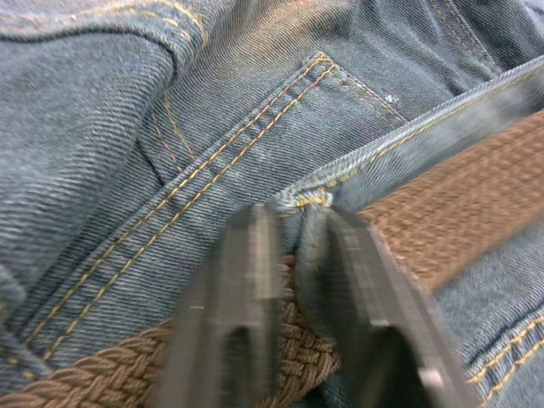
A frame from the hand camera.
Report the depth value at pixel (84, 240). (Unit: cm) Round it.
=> 9 centimeters
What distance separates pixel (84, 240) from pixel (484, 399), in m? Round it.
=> 0.11 meters
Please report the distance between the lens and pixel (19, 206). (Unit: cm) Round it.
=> 7 centimeters
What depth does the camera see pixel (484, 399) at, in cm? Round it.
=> 8 centimeters
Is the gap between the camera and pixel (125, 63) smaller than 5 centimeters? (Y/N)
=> N
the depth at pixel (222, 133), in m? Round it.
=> 0.11 meters
